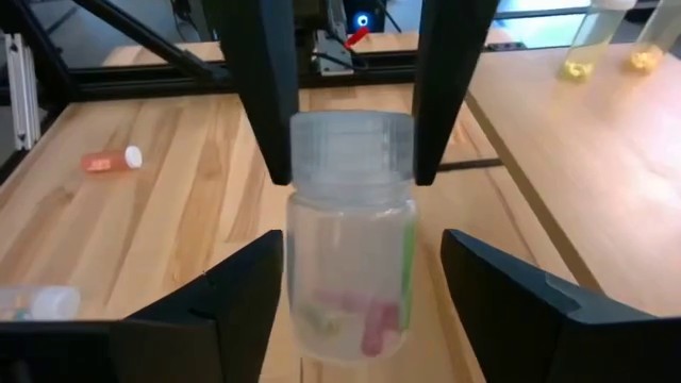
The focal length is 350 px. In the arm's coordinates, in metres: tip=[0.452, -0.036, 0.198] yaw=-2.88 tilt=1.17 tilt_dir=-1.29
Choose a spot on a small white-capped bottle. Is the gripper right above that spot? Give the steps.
Small white-capped bottle: pixel (351, 213)
Where the gripper would land: (372, 246)
Error right in the picture ≈ -0.007 m
Error up in the picture ≈ -0.015 m (measured in the arm's xy plane; from this camera angle, the point appears above the landing spot)
Picture right, in the arm's axes = (cos(yaw), sin(yaw)) = (cos(-2.88), sin(-2.88)) = (-0.966, -0.259)
Picture up, in the arm's axes = (-sin(yaw), cos(yaw)) = (0.259, -0.966)
Move = error right · picture right + error up · picture up = -0.007 · (-0.966, -0.259) + (-0.015) · (0.259, -0.966) = (0.003, 0.016) m
Target = tip + move = (0.452, -0.036) + (0.003, 0.016) = (0.455, -0.020) m
Length of the move = √(0.003² + 0.016²) = 0.016 m
Lined up (within 0.02 m)? 0.016 < 0.02, so yes
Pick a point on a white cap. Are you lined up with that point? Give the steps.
White cap: pixel (55, 303)
Where the gripper would land: (372, 246)
Error right in the picture ≈ -0.252 m
Error up in the picture ≈ 0.072 m (measured in the arm's xy plane; from this camera angle, the point appears below the landing spot)
Picture right, in the arm's axes = (cos(yaw), sin(yaw)) = (cos(-2.88), sin(-2.88)) = (-0.966, -0.259)
Picture up, in the arm's axes = (-sin(yaw), cos(yaw)) = (0.259, -0.966)
Move = error right · picture right + error up · picture up = -0.252 · (-0.966, -0.259) + 0.072 · (0.259, -0.966) = (0.262, -0.004) m
Target = tip + move = (0.452, -0.036) + (0.262, -0.004) = (0.714, -0.040) m
Length of the move = √(0.262² + (-0.004)²) = 0.262 m
Lined up (within 0.02 m)? 0.262 ≥ 0.02, so no
